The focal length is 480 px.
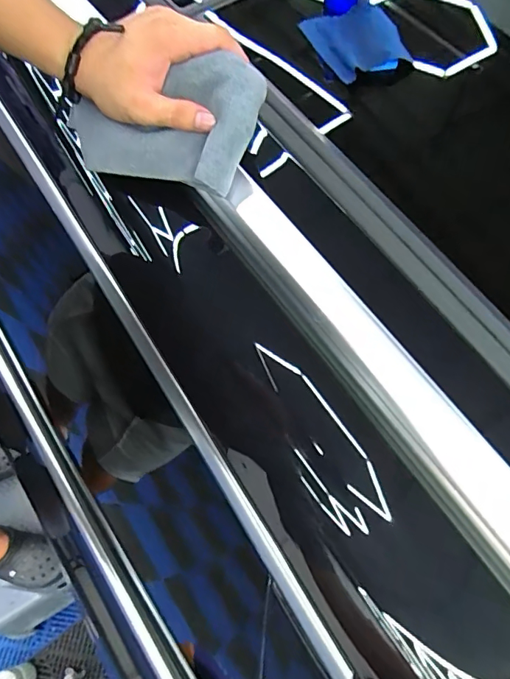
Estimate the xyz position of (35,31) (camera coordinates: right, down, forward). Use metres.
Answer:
(-0.168, -0.237, 0.365)

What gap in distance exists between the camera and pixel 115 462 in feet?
2.354

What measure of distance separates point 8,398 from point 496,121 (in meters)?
1.554

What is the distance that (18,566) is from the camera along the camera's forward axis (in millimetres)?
1106

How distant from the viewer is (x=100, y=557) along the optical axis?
67.5 centimetres

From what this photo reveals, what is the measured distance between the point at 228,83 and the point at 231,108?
0.020 m

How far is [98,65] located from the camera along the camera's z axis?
37.2 centimetres

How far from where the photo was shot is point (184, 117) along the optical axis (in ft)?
1.217

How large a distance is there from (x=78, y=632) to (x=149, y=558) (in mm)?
1111

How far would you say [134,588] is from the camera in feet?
2.079

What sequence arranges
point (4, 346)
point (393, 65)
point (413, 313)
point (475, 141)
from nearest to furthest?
1. point (413, 313)
2. point (393, 65)
3. point (4, 346)
4. point (475, 141)

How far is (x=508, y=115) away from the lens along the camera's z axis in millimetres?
1438

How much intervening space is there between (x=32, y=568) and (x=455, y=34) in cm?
170.4

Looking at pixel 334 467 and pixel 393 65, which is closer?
pixel 334 467

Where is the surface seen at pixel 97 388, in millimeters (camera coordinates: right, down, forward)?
(-234, 73, 706)

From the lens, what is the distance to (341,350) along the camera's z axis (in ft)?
1.138

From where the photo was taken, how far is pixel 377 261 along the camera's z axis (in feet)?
1.334

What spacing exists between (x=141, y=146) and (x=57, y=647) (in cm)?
173.3

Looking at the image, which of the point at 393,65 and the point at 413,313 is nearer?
the point at 413,313

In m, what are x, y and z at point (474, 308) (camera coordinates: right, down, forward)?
(0.171, -0.024, 0.372)

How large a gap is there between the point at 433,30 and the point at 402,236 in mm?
1204

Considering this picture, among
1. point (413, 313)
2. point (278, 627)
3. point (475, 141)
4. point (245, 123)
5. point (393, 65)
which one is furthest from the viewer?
point (475, 141)

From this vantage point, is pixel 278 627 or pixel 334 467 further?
pixel 278 627
